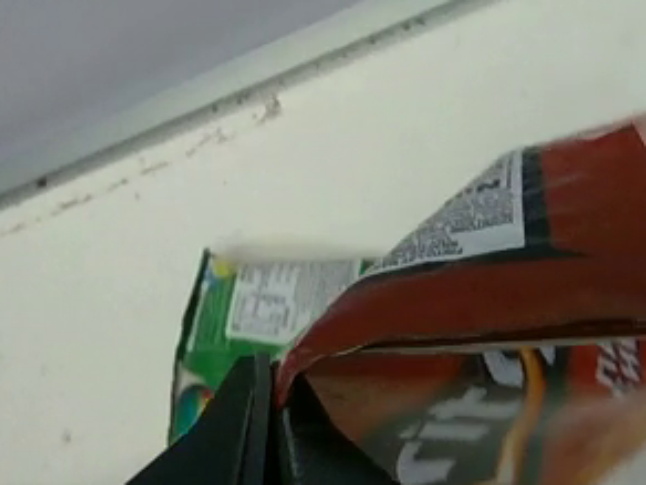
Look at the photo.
> Based on this photo, what's the distance between the green-white packet at (233, 322) and the spot at pixel (89, 178)? I need it in cm.
around 17.8 cm
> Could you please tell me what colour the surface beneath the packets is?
Off-white.
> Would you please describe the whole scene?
A dark gripper is pinching the edge of a shiny, mostly red packet with printed text on it. Behind it, a green packet with a white label lies on a pale surface. A raised edge with dark specks along it runs across the upper left.
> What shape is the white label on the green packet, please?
Roughly rectangular.
> How far away from the viewer does the spot at pixel (23, 171) sit? I need it in cm.
around 58.7 cm
> How far is the green-white packet at (233, 322) from me, looking through this camera? I need it in cm.
around 43.4 cm
> How much distance separates the camera from the spot at pixel (248, 379)? I need it in cm.
around 12.7 cm
